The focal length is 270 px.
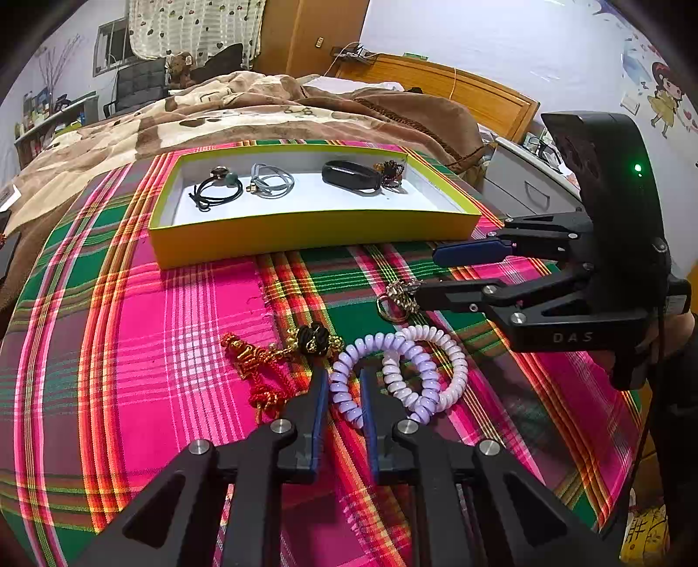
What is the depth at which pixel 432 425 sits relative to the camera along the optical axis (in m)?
0.124

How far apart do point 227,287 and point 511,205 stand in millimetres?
938

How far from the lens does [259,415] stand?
10.2 centimetres

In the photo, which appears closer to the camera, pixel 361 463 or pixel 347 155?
pixel 361 463

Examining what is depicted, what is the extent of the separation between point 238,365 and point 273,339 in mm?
25

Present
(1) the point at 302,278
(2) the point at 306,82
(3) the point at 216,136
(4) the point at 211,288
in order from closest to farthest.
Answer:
(4) the point at 211,288
(1) the point at 302,278
(3) the point at 216,136
(2) the point at 306,82

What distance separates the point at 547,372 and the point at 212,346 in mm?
231

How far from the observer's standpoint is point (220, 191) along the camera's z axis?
22.5 cm

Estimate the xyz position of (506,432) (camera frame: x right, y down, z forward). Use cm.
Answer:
(9.5, 7.5, 12.5)

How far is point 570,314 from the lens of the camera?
0.093 metres

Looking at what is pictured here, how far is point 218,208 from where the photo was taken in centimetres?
20.5

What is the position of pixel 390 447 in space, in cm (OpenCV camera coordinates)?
(1.3, 4.3, 7.2)

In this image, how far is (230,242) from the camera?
159 mm

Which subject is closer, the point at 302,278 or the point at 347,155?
the point at 302,278

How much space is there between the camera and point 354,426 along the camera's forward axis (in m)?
0.117

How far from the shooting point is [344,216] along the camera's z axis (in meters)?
0.177

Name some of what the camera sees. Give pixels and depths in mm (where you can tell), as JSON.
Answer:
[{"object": "gold chain", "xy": [398, 297]}, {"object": "paler coil", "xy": [454, 363], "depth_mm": 146}, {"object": "yellow tray", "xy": [305, 230], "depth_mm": 176}, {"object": "lilac coil hair tie", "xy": [392, 348]}, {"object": "black hair tie", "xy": [216, 191]}, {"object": "beaded bracelet", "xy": [390, 170]}]

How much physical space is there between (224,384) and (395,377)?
0.278 ft
